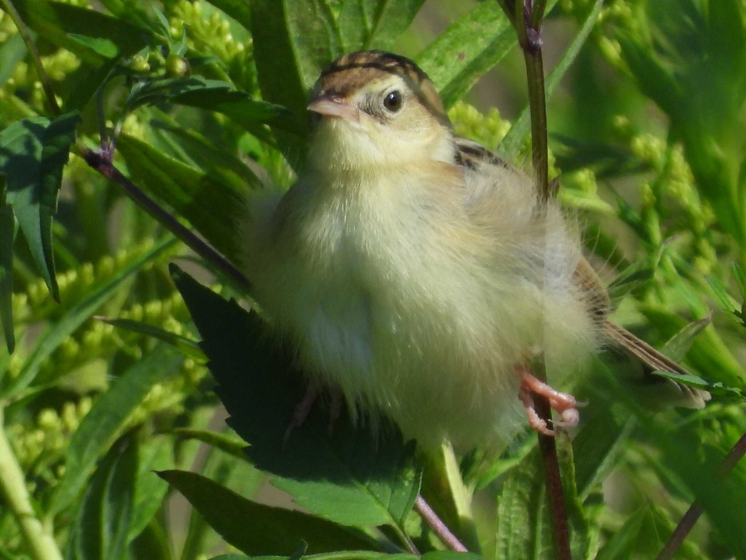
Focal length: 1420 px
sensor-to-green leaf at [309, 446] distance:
178 mm.
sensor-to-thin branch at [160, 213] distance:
168 mm.
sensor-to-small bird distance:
195 mm.
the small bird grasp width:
42 mm.
